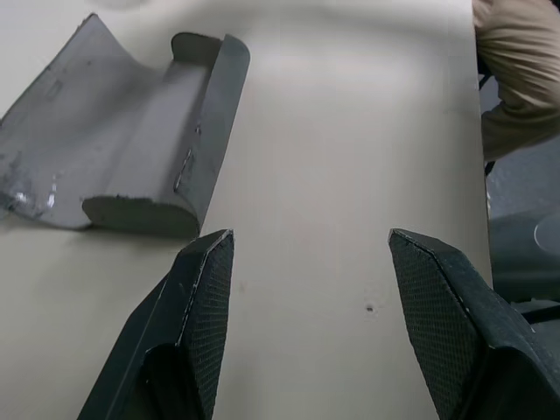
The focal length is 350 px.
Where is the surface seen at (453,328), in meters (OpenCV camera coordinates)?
(0.033, 0.022, 0.065)

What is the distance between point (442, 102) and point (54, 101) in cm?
25.3

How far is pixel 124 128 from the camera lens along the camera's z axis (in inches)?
9.09

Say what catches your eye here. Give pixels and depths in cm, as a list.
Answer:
- case (131, 167): 21.1 cm

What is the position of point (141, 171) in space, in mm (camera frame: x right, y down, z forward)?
(-84, -24, 208)

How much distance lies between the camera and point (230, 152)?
0.218 meters

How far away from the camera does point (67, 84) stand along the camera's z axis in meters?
0.200

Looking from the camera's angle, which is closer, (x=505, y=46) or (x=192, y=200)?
(x=192, y=200)

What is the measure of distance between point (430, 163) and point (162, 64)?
0.214m

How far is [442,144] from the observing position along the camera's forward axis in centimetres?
22.6

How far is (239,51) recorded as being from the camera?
22.6 centimetres

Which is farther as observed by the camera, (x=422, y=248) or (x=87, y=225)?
(x=87, y=225)

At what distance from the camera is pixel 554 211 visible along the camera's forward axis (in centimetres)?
34.4

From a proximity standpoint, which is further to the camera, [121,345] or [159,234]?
[159,234]

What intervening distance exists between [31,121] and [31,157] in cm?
1.9

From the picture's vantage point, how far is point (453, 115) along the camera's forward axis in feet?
0.799

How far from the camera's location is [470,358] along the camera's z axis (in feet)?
0.197

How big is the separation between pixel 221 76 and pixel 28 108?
0.104 metres
